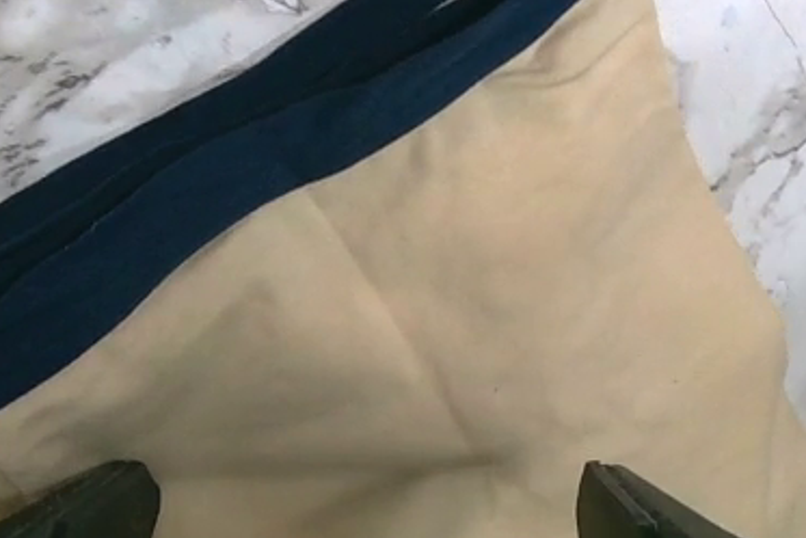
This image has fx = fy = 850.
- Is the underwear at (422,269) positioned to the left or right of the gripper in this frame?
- Right.
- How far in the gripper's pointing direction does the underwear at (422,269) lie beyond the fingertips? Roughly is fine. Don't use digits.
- Thirty-eight millimetres.
